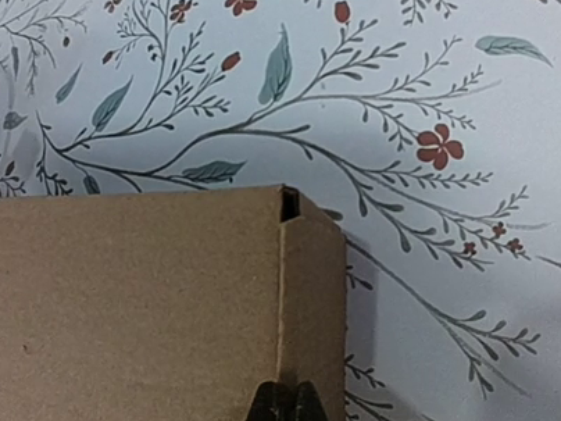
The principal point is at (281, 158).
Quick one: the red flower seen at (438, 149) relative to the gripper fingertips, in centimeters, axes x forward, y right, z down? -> (4.5, 4.6, -5.5)
